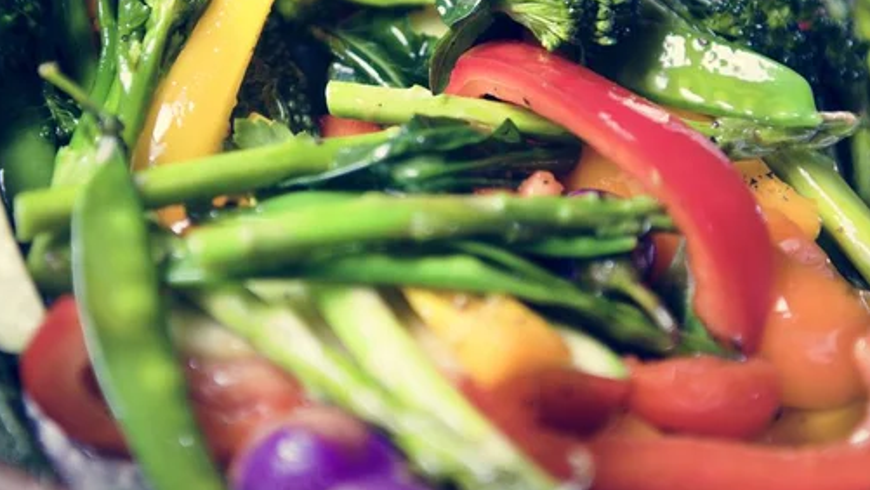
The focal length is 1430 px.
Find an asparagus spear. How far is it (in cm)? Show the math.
Position in the image: (530, 124)
Opposite edges: (327, 98), (848, 134)
Apparent size = sqrt((848 - 327)**2 + (134 - 98)**2) = 522 px
True size ~ 11.9 cm
Distance = focal length * true size / apparent size = 1430 * 11.9 / 522 = 32.6 cm
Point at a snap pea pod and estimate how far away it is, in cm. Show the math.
Position in the image: (709, 73)
Opposite edges: (624, 44), (820, 115)
Apparent size = sqrt((820 - 624)**2 + (115 - 44)**2) = 208 px
True size ~ 4.9 cm
Distance = focal length * true size / apparent size = 1430 * 4.9 / 208 = 33.7 cm
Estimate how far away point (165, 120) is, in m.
0.318
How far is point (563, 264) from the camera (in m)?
0.295
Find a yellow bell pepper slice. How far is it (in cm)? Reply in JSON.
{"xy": [230, 32], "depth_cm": 33.3}
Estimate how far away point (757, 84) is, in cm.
33.0
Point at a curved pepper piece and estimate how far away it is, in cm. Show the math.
Position in the image: (655, 167)
Opposite edges: (495, 42), (770, 289)
Apparent size = sqrt((770 - 495)**2 + (289 - 42)**2) = 370 px
True size ~ 7.7 cm
Distance = focal length * true size / apparent size = 1430 * 7.7 / 370 = 29.8 cm
